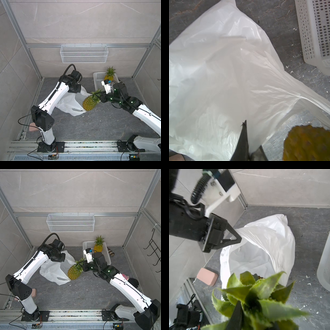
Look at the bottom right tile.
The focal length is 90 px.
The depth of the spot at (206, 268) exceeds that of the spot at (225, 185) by 47.2 cm.
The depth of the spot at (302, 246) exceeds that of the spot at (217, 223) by 21.2 cm.
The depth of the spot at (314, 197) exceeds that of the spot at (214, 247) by 24.6 cm.
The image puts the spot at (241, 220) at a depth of 71.8 cm.
